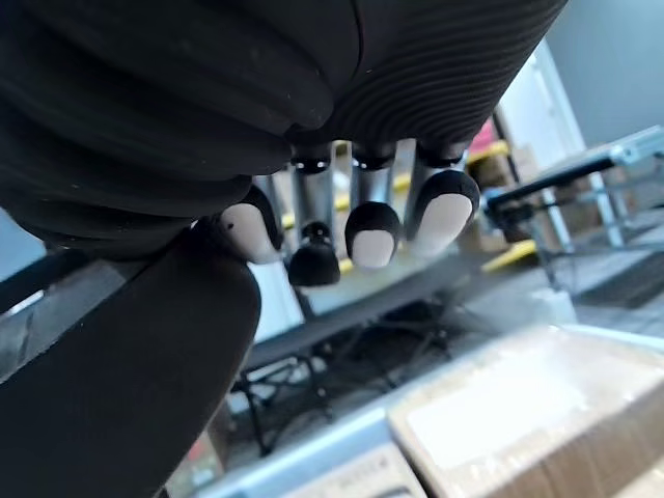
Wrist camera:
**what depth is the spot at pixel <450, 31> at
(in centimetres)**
5.8

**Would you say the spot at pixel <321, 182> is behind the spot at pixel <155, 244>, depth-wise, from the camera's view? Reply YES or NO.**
YES

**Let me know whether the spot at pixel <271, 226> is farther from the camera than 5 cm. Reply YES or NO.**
YES

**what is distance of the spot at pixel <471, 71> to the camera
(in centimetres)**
6.7

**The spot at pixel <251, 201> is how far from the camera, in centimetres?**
9.7

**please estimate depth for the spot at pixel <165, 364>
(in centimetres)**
9.7

